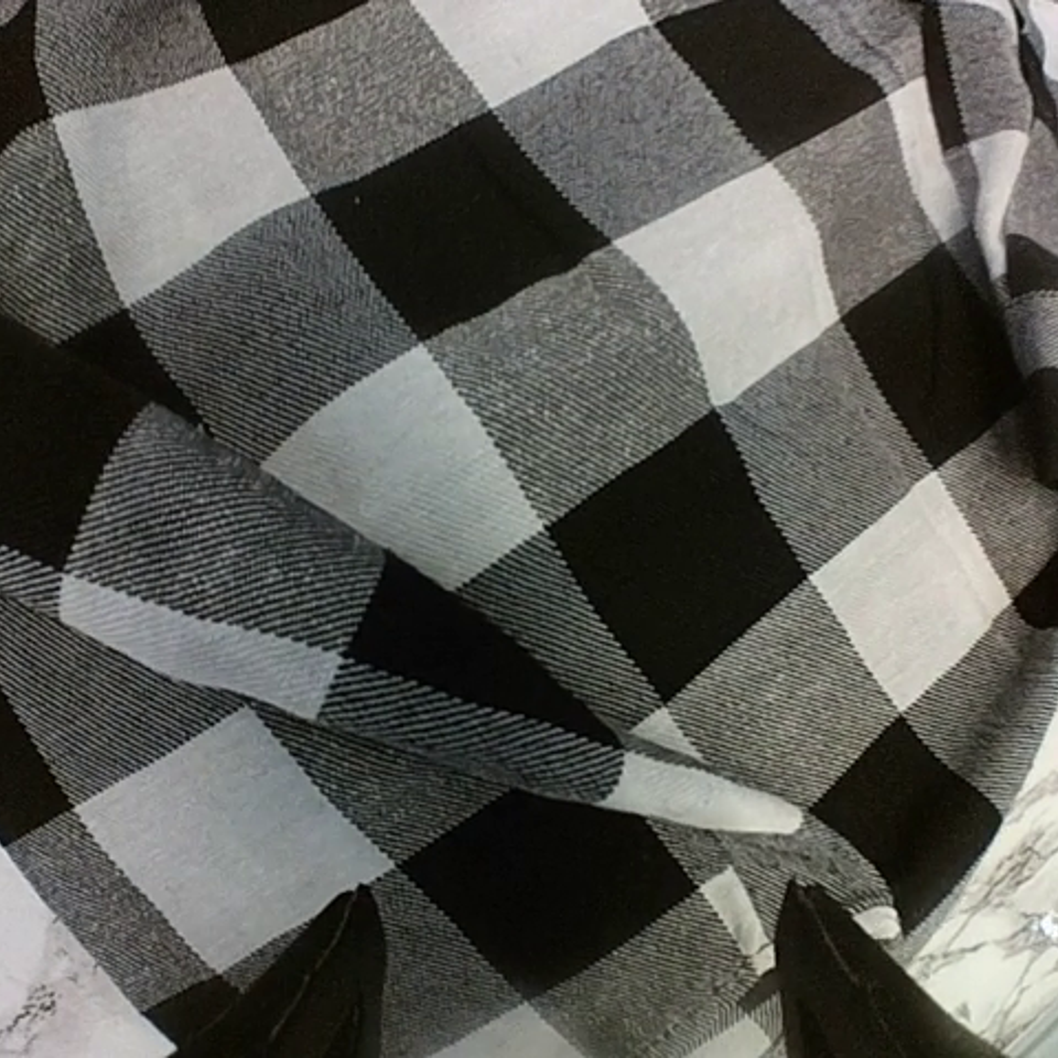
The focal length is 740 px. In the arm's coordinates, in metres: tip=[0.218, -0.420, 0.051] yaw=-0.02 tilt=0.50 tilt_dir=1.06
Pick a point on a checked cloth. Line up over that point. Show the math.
Checked cloth: pixel (519, 468)
Spot straight below the gripper: (537, 849)
Error right in the picture ≈ -0.001 m
Error up in the picture ≈ 0.065 m
Picture right, in the arm's axes = (cos(yaw), sin(yaw)) = (cos(-0.02), sin(-0.02)) = (1.000, -0.020)
Picture up, in the arm's axes = (-sin(yaw), cos(yaw)) = (0.020, 1.000)
Move = error right × picture right + error up × picture up = -0.001 × (1.000, -0.020) + 0.065 × (0.020, 1.000) = (0.000, 0.065) m
Target = tip + move = (0.218, -0.420) + (0.000, 0.065) = (0.218, -0.355) m
Distance to move = √(0.000² + 0.065²) = 0.065 m
Lined up before moving (within 0.02 m)? 0.065 ≥ 0.02, so no
